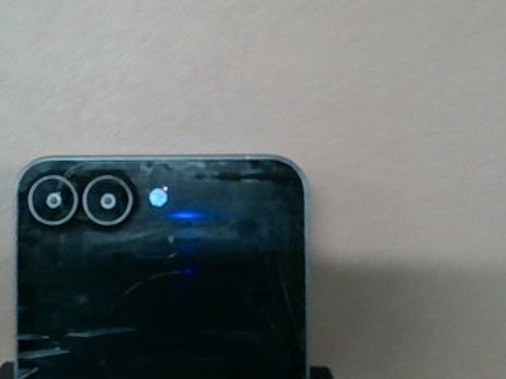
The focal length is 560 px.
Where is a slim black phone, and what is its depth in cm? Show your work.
Position in the image: (164, 371)
Edges: (18, 323), (305, 323)
Size in the image = 305 - 18 = 287 px
Physical size ≈ 7.3 cm
Distance from the camera = focal length * physical size / size in the image = 560 * 7.3 / 287 = 14.2 cm
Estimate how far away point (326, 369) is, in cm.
14.6
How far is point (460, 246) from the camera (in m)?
0.160
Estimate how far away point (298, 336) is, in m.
0.142
